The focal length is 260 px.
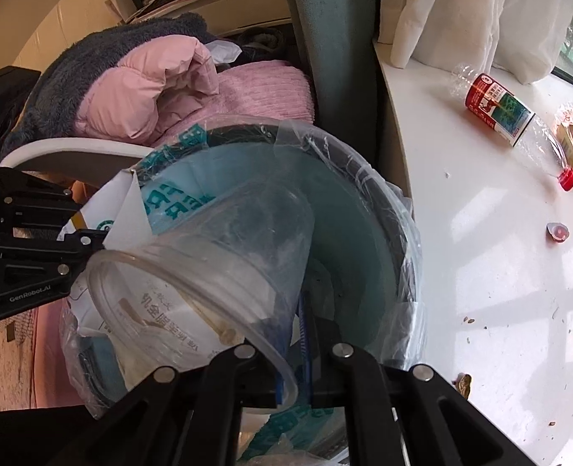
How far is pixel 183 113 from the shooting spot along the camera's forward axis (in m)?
0.365

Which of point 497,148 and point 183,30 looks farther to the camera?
point 183,30

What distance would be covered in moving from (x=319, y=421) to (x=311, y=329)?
81 mm

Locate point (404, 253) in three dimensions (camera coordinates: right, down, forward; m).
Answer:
(0.057, 0.010, 0.116)

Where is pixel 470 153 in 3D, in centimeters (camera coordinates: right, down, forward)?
(21.9, -9.7, 23.9)

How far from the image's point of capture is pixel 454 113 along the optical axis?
0.266 metres

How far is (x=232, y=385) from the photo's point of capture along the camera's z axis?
0.063m

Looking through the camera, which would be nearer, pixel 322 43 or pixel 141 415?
pixel 141 415

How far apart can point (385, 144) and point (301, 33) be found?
1.136 feet

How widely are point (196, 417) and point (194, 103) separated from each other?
415 millimetres

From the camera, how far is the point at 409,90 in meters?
0.296

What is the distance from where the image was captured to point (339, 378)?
0.070 meters

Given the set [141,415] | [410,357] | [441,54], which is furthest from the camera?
[441,54]

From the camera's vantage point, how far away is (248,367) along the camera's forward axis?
0.075 meters

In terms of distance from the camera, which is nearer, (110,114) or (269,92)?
(110,114)

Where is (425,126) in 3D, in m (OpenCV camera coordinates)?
(0.172, -0.133, 0.265)

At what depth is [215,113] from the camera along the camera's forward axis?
1.238 feet

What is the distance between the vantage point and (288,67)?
40.3 centimetres

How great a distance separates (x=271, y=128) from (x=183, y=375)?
15.5 centimetres

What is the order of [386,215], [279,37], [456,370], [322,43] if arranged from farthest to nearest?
[279,37]
[322,43]
[456,370]
[386,215]

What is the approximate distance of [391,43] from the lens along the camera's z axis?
34.5cm

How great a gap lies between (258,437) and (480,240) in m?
0.257

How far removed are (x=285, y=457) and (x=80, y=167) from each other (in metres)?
0.385
